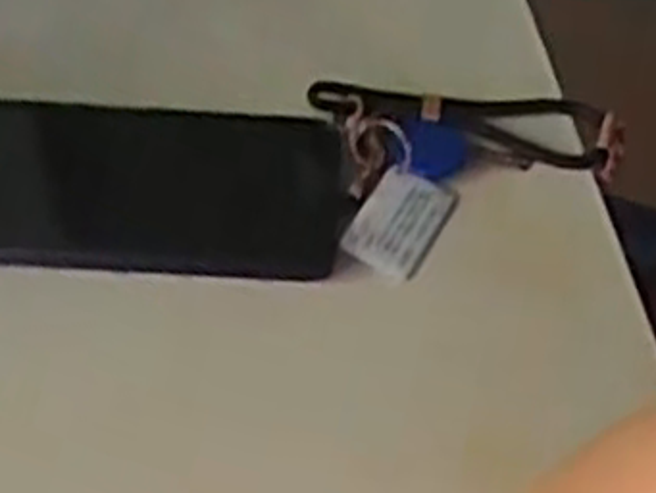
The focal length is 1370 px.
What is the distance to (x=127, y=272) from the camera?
1.743 ft

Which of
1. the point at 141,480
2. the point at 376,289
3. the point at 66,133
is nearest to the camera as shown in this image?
the point at 141,480

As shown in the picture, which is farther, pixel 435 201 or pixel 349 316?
pixel 435 201

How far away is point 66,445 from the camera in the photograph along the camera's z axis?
1.552 ft

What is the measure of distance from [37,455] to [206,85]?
20.4cm

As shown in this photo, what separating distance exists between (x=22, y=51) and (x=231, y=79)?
0.105m

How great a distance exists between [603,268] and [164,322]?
175mm

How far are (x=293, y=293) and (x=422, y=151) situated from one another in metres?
0.092

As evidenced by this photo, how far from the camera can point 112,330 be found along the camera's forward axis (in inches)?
20.11

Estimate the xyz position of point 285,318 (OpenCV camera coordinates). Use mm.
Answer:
(-15, 27, 503)

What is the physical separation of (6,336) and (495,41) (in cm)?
33.4

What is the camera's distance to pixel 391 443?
0.461m

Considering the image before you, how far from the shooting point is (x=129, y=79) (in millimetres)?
631

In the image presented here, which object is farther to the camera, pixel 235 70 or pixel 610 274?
pixel 235 70

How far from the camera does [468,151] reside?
1.878 ft

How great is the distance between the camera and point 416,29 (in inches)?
28.08

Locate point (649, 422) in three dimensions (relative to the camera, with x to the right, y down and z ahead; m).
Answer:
(0.095, 0.052, 0.399)

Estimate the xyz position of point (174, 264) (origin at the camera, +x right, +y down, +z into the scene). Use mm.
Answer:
(-59, 7, 533)

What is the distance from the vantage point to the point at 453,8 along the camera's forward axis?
701 millimetres

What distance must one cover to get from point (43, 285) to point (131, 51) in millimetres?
147

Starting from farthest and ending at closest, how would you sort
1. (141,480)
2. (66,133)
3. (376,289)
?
(66,133) → (376,289) → (141,480)

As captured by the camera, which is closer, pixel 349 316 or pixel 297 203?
pixel 349 316

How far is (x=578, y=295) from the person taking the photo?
1.735 feet
